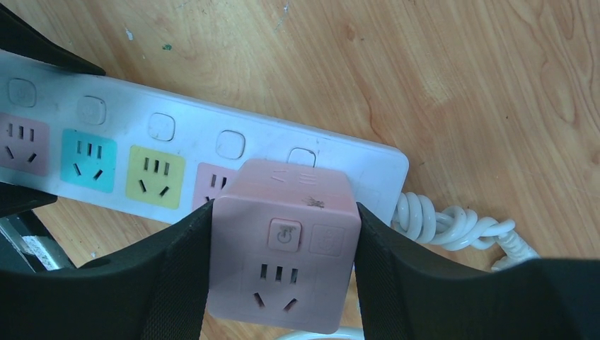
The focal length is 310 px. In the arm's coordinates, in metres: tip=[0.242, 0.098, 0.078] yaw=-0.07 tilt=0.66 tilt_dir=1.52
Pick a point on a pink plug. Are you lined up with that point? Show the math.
Pink plug: at (286, 219)
Going straight down, the gripper lands at: (285, 208)
Error right in the image ≈ 0.003 m
Error up in the image ≈ 0.005 m, after correcting for the viewing angle (in raw pixels, the point is below the landing spot)
Image right, in the arm's axes = (cos(yaw), sin(yaw)) = (cos(-0.07), sin(-0.07)) = (0.998, -0.070)
Image up, in the arm's axes = (-sin(yaw), cos(yaw)) = (0.070, 0.998)
Move = error right × image right + error up × image up = 0.003 × (0.998, -0.070) + 0.005 × (0.070, 0.998) = (0.003, 0.005) m
New position = tip + move = (0.242, 0.098) + (0.003, 0.005) = (0.245, 0.103) m
Distance to move = √(0.003² + 0.005²) = 0.006 m
Lined up (within 0.02 m)? 0.006 < 0.02, so yes
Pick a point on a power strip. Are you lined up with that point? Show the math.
Power strip: at (126, 146)
Going straight down, the gripper lands at: (285, 208)
Error right in the image ≈ -0.096 m
Error up in the image ≈ 0.025 m
Image right, in the arm's axes = (cos(yaw), sin(yaw)) = (cos(-0.07), sin(-0.07)) = (0.998, -0.070)
Image up, in the arm's axes = (-sin(yaw), cos(yaw)) = (0.070, 0.998)
Move = error right × image right + error up × image up = -0.096 × (0.998, -0.070) + 0.025 × (0.070, 0.998) = (-0.094, 0.032) m
New position = tip + move = (0.242, 0.098) + (-0.094, 0.032) = (0.148, 0.130) m
Distance to move = √((-0.094)² + 0.032²) = 0.099 m
Lined up (within 0.02 m)? 0.099 ≥ 0.02, so no
